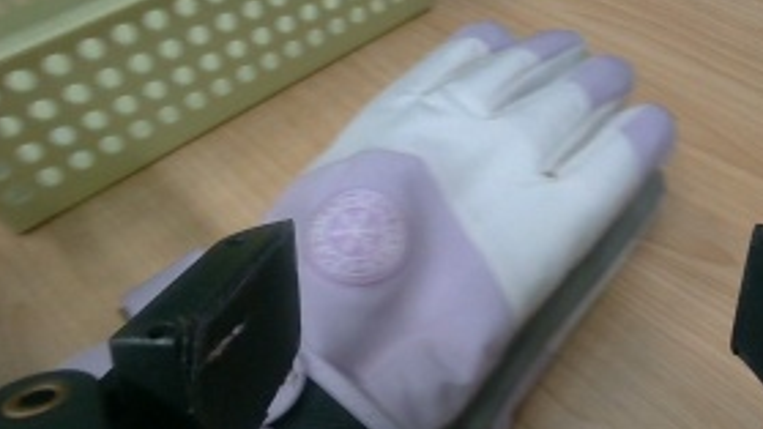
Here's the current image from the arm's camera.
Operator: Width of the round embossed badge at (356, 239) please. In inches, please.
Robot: Approximately 1.0 in.
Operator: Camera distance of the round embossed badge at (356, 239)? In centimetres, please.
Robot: 16.5 cm.
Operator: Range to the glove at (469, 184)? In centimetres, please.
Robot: The glove at (469, 184) sits about 18.6 cm away.
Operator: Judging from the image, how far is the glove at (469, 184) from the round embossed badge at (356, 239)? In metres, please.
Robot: ~0.041 m
